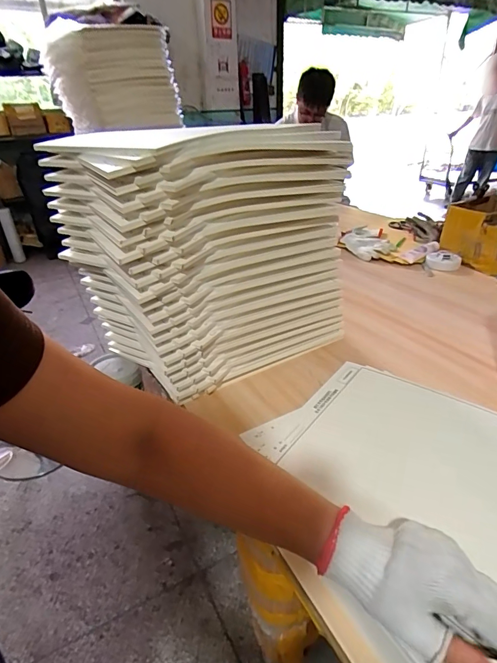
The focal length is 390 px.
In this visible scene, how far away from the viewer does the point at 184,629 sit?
3.590 feet

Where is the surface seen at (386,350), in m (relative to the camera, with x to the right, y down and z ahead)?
(0.280, 0.039, 0.800)

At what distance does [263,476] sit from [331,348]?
496 millimetres

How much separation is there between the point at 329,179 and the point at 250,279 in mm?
201

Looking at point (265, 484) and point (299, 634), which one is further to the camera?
point (299, 634)

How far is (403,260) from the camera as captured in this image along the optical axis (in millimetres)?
1203

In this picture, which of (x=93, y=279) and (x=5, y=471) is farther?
(x=5, y=471)

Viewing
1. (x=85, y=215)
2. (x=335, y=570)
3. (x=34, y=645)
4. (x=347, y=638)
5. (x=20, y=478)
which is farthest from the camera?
(x=20, y=478)

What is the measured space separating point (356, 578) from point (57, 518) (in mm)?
1452

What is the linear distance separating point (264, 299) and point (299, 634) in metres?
0.66

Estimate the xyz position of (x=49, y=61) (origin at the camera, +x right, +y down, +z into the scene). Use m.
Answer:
(-0.822, -1.117, 1.654)

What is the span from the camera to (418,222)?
134.2cm

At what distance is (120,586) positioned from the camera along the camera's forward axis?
1198 millimetres

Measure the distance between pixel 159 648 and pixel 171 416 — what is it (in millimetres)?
1078

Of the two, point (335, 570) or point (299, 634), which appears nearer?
point (335, 570)

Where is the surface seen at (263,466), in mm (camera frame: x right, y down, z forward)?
(14, 122, 352)

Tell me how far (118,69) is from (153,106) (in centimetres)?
19.0

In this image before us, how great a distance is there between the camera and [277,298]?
0.69 m

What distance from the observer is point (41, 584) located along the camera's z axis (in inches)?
47.83

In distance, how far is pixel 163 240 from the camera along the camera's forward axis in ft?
1.68

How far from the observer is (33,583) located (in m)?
1.22

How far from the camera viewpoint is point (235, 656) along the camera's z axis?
1024 mm

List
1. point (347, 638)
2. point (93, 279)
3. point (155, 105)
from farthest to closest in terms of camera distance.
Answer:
1. point (155, 105)
2. point (93, 279)
3. point (347, 638)
